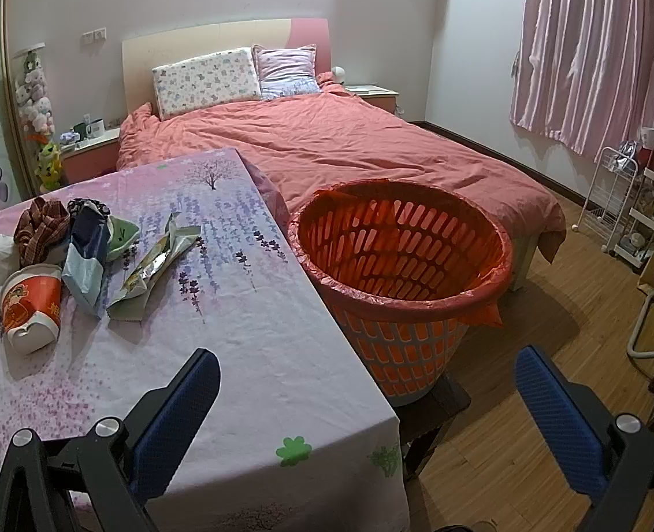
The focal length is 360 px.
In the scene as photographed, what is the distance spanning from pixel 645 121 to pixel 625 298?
1.109 m

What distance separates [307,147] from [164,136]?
77.5cm

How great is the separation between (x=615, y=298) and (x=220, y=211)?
1706 millimetres

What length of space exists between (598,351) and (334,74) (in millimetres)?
2436

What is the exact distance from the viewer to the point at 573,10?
1435mm

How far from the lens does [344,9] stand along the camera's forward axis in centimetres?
222.0

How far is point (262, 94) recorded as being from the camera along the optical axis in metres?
2.076

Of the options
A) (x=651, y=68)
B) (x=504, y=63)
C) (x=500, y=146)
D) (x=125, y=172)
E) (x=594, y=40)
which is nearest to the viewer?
(x=125, y=172)

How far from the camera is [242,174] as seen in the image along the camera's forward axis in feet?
1.750

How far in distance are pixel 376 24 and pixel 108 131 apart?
218.2 centimetres

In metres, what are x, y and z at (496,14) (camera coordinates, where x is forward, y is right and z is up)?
(2.038, 1.271, 1.977)

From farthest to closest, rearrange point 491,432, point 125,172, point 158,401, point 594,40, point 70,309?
1. point 594,40
2. point 491,432
3. point 125,172
4. point 70,309
5. point 158,401

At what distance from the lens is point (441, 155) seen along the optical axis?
1.286 m

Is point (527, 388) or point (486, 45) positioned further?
point (486, 45)

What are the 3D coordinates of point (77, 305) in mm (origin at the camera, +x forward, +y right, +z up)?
(301, -261, -44)

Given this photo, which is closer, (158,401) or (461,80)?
(158,401)

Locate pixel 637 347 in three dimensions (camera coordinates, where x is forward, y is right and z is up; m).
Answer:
(1.026, 1.262, -0.364)

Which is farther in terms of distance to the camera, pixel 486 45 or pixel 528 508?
pixel 486 45

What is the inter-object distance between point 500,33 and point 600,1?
933 millimetres

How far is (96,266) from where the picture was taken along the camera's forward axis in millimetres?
293

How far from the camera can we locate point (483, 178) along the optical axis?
3.672 feet

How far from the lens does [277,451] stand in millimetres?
205

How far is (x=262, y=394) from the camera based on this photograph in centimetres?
23.9
